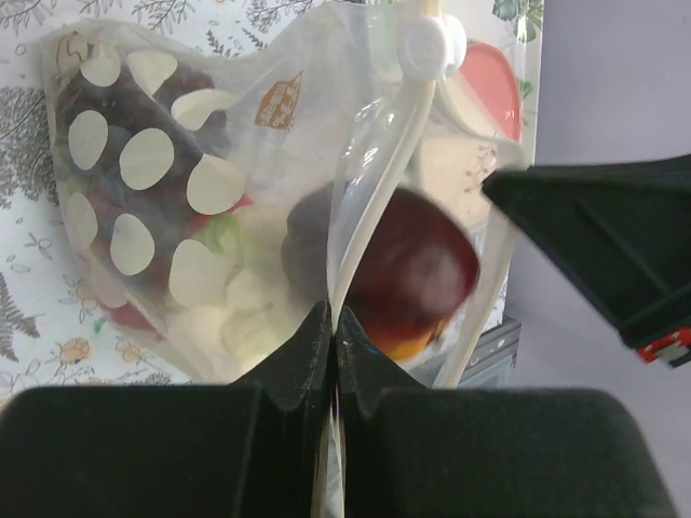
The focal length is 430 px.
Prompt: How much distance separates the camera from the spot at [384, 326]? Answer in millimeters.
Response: 158 millimeters

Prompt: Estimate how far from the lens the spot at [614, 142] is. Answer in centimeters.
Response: 57 centimeters

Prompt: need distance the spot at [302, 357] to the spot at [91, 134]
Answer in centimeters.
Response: 19 centimeters

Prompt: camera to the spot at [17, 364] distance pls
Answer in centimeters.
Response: 28 centimeters

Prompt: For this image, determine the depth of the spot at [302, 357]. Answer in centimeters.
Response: 9 centimeters

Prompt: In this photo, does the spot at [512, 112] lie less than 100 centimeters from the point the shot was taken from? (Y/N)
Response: Y

